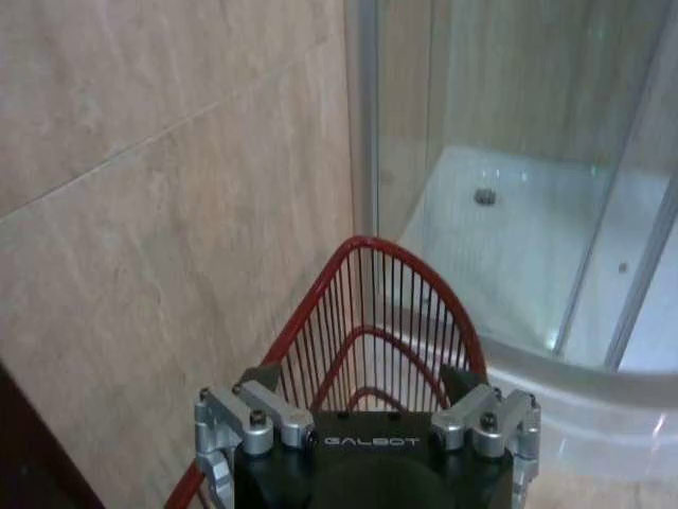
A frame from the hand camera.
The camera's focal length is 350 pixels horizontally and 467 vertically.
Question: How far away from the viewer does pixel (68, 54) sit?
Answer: 7.2 inches

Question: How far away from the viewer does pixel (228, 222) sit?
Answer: 12.4 inches

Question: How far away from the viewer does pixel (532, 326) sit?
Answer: 21.5 inches

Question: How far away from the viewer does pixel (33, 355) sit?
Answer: 7.7 inches

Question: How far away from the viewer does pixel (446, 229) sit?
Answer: 21.5 inches

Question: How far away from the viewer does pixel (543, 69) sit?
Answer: 16.2 inches

